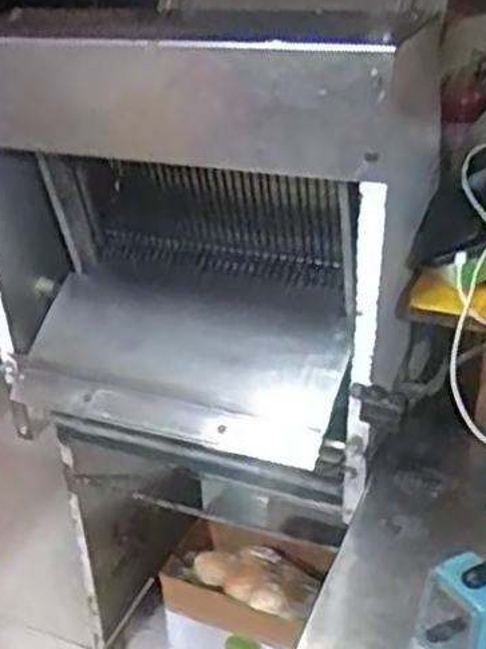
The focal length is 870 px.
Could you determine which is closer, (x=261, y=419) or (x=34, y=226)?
(x=261, y=419)

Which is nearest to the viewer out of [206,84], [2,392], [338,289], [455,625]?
[455,625]

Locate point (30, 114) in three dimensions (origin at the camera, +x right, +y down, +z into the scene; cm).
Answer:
(-24.8, -24.2, 102.7)

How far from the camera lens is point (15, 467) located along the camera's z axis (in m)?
2.359

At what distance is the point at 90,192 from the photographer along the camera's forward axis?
1.274 m

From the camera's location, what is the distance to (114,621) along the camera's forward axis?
175.8 cm

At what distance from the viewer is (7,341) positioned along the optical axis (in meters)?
1.217

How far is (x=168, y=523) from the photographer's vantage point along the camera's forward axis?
176.5cm

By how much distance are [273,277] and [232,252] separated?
7.1 centimetres

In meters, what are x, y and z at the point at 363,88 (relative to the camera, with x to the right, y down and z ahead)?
(0.112, -0.221, 0.877)

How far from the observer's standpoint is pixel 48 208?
50.11 inches

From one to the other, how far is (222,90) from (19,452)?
5.612 feet

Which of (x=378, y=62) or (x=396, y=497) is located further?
(x=396, y=497)

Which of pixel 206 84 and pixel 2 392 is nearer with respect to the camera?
pixel 206 84

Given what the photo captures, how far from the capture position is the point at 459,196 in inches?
42.91

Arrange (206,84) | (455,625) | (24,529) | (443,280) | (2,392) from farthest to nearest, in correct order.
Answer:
(2,392)
(24,529)
(443,280)
(206,84)
(455,625)

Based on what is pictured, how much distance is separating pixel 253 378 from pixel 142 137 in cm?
33.6

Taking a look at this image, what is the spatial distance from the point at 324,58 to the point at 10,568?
152.5 cm

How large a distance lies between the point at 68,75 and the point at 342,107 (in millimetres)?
315

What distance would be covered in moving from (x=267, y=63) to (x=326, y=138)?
0.310 feet

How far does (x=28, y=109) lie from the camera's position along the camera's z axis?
1024 mm

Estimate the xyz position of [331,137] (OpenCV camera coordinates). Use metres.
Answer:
(0.086, -0.185, 0.915)

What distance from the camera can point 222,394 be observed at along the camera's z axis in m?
1.128
